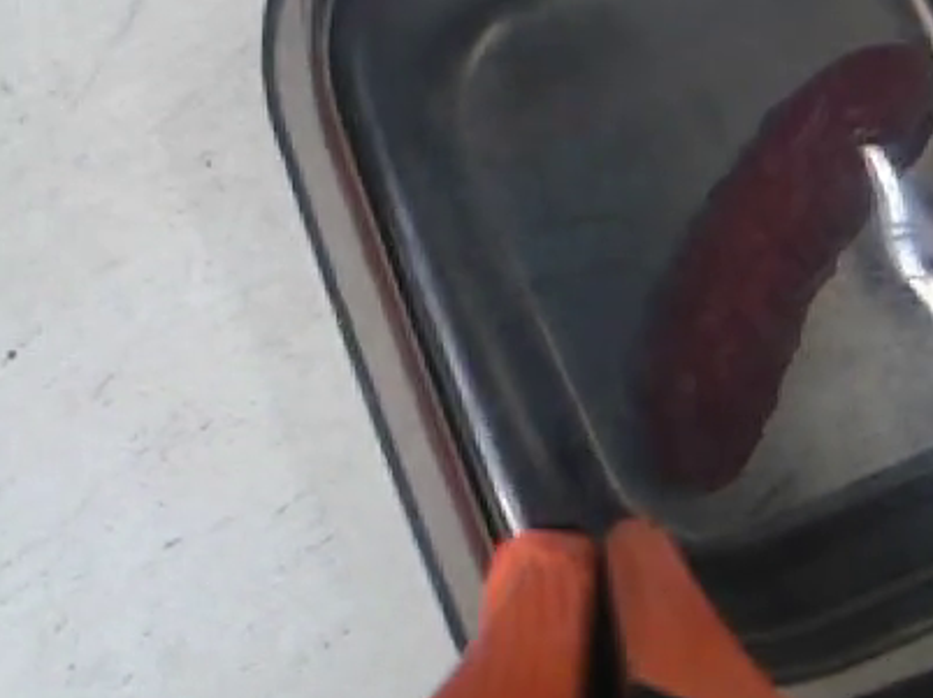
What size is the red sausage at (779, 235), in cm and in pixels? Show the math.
Actual size ≈ 9.3 cm
Opposite edges: (652, 463), (887, 44)
Size in the image = √((887 - 652)² + (463 - 44)²) = 480 px
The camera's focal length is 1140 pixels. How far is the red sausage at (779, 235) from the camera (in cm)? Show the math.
Depth = focal length × actual size / size in the image = 1140 × 9.3 / 480 = 22.1 cm
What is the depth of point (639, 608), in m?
0.096
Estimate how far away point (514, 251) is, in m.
0.229
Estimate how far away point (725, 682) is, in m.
0.085
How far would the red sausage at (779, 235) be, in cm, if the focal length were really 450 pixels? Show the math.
Depth = focal length × actual size / size in the image = 450 × 9.3 / 480 = 8.7 cm
